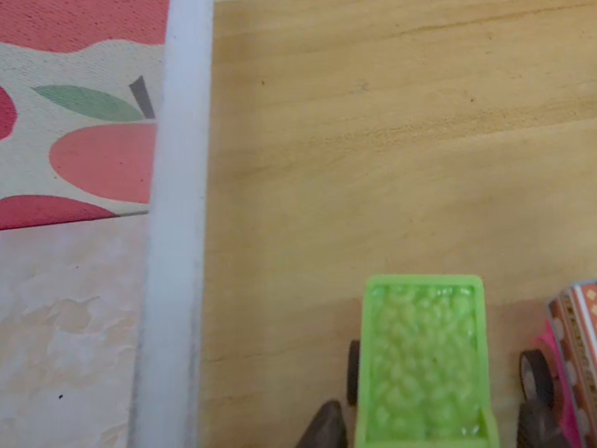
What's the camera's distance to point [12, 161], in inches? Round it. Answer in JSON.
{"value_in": 19}
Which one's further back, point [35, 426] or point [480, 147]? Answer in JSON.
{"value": "point [35, 426]"}
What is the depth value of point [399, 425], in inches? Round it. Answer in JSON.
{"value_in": 4}
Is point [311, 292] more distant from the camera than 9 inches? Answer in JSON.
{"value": false}
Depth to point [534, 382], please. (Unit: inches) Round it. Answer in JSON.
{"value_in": 4}
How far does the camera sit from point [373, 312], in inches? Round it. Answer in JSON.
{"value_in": 4}
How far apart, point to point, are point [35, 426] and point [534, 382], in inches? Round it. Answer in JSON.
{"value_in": 18}
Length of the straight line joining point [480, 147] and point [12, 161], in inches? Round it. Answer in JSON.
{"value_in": 17}
